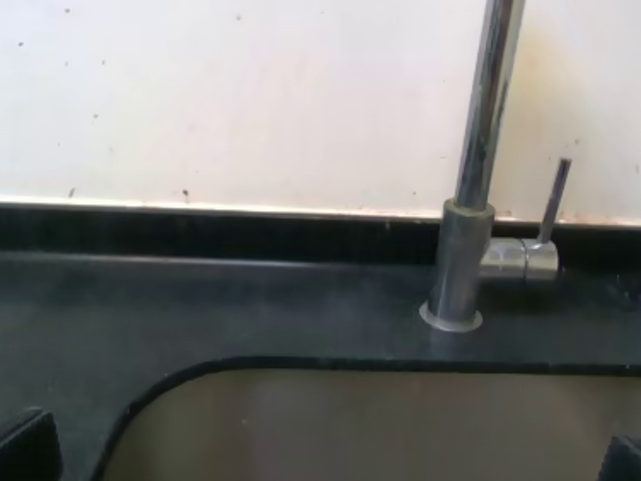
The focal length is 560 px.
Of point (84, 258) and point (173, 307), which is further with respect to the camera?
point (84, 258)

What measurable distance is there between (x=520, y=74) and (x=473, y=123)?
0.122 metres

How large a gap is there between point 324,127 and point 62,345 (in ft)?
0.860

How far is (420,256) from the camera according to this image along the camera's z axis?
19.78 inches

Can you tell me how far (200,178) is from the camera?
0.486m

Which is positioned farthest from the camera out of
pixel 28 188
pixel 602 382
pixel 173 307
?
pixel 28 188

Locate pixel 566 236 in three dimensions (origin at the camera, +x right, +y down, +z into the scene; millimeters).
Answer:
(225, -4, 506)

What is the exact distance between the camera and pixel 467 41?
1.472 feet

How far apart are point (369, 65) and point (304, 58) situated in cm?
5.2

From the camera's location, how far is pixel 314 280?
0.476 metres

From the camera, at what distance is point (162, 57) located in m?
0.446

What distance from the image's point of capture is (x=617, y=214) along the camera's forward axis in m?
0.520

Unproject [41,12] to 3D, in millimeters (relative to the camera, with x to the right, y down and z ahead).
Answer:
(-213, -174, 432)

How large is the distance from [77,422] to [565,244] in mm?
423

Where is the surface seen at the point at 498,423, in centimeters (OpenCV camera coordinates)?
(12.5, 12.8, 38.5)

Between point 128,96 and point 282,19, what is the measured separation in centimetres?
13.9

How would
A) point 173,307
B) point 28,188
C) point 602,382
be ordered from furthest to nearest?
point 28,188
point 173,307
point 602,382

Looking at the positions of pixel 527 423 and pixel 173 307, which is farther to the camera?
pixel 173 307

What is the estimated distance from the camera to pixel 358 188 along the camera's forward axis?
19.43 inches

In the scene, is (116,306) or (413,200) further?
(413,200)

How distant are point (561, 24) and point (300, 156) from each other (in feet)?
0.781

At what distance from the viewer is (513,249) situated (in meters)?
0.418

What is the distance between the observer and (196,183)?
0.488m
